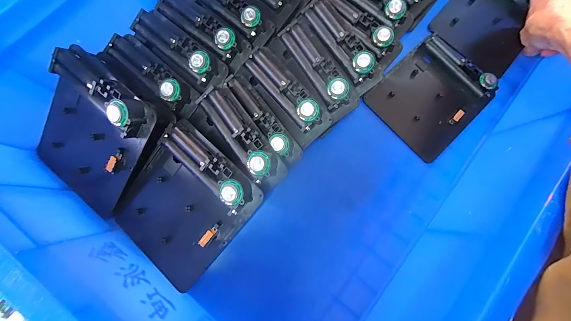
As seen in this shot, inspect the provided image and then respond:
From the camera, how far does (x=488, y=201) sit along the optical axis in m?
0.222

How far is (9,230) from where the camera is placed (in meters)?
0.167

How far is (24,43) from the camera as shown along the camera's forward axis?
0.203m

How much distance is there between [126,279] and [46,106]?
0.189m

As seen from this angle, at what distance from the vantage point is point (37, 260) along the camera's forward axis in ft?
0.532

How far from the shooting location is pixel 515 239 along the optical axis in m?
0.176

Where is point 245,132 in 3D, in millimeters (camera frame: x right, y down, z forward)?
(-36, -25, 228)

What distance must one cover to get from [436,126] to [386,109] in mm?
61

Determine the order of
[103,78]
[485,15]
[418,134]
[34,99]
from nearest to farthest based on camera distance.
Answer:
[103,78]
[34,99]
[418,134]
[485,15]

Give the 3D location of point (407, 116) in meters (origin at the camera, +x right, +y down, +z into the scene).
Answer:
(0.146, -0.053, 0.308)

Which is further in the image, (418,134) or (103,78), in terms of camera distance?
(418,134)

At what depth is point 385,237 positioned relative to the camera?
10.99 inches

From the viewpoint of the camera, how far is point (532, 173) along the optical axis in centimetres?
20.5

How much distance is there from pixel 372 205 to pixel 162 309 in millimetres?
224

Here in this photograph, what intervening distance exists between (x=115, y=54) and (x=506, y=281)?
1.209 ft

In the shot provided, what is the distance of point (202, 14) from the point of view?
0.263 meters

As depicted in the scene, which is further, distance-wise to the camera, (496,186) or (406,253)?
(406,253)

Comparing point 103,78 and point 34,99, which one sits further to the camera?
point 34,99

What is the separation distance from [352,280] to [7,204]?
0.298m

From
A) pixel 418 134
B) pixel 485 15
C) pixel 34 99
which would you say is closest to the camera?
pixel 34 99

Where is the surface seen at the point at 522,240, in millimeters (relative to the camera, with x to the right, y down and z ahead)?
(158, 54, 172)

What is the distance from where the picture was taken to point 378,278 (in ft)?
0.878
